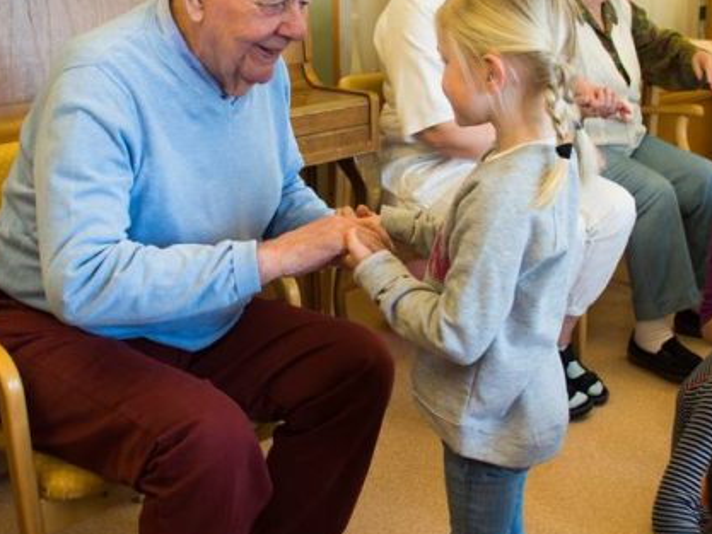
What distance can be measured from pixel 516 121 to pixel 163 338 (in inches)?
26.1

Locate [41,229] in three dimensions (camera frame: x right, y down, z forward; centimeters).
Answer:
(-43, -5, 145)

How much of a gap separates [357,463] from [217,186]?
505 mm

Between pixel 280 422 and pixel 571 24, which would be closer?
pixel 571 24

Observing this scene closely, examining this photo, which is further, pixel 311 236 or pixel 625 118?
pixel 625 118

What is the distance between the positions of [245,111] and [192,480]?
59 centimetres

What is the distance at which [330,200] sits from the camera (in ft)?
9.67

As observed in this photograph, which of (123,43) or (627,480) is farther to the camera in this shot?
(627,480)

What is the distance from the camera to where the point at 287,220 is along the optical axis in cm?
181

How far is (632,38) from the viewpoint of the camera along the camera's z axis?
3000 mm

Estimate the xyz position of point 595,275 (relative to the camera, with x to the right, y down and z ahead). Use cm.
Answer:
(57, 2, 254)

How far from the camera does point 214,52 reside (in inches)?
61.3

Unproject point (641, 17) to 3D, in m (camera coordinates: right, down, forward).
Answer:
(0.83, -0.73, 3.07)

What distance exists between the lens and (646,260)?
2.79 meters

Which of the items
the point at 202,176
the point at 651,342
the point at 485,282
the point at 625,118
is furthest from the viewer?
the point at 651,342

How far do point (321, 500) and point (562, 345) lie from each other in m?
1.03

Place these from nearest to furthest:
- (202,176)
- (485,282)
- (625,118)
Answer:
(485,282) < (202,176) < (625,118)

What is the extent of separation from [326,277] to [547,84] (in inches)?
52.4

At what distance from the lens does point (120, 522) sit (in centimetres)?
218

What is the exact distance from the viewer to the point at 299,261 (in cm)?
151

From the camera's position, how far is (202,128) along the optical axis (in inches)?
63.3

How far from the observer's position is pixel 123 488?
1.60 meters

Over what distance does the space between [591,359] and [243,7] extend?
5.67 ft
